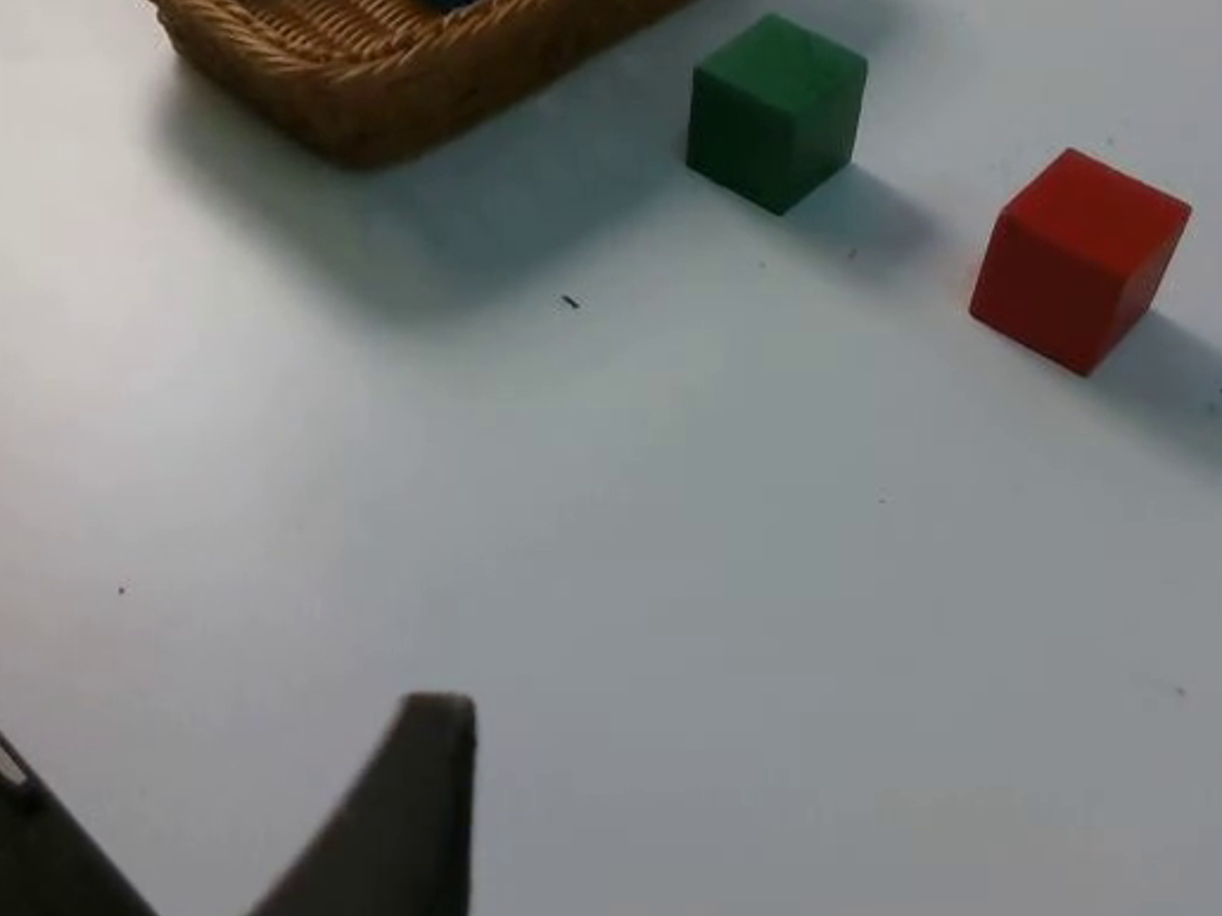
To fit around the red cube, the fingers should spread 6.4 centimetres.
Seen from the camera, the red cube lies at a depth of 49.8 centimetres.
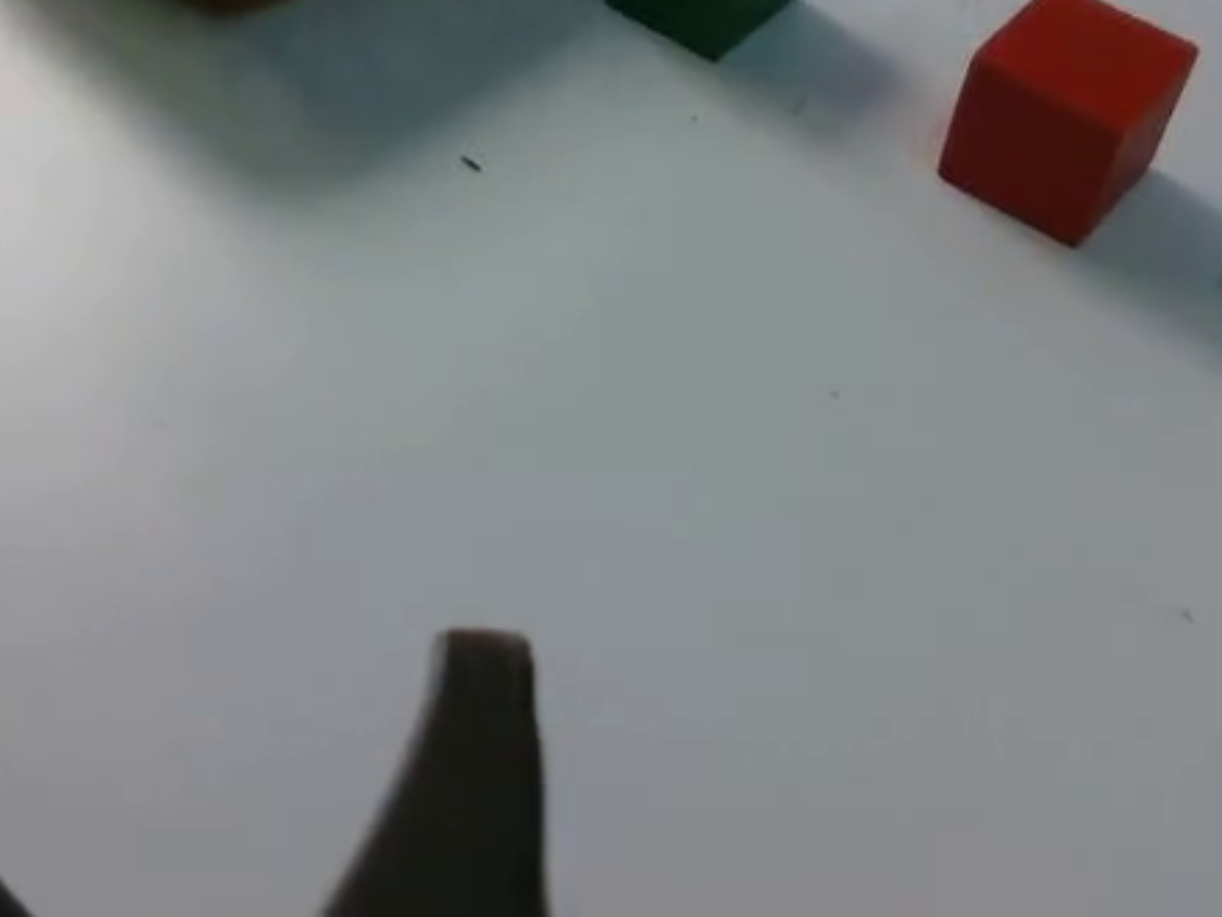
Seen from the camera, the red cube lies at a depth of 49.8 centimetres.
